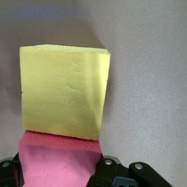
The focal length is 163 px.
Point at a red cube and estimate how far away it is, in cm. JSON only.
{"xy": [59, 162], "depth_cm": 12.1}
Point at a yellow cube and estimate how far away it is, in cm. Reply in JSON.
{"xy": [63, 93], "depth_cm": 11.2}
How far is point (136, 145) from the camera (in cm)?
17.8
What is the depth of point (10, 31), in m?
0.164
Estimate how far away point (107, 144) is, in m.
0.183
